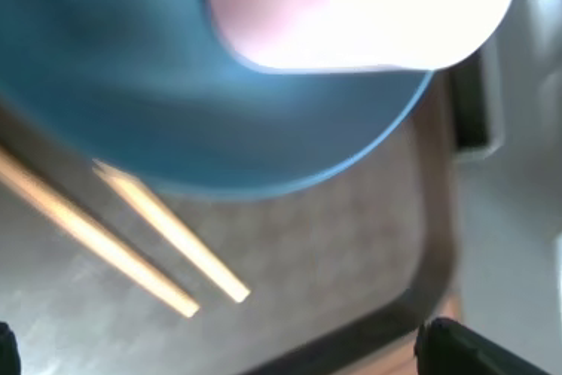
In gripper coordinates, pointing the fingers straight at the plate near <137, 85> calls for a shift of 2.8 centimeters left and 2.3 centimeters up.
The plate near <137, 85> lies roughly 11.2 centimeters from the fingertips.
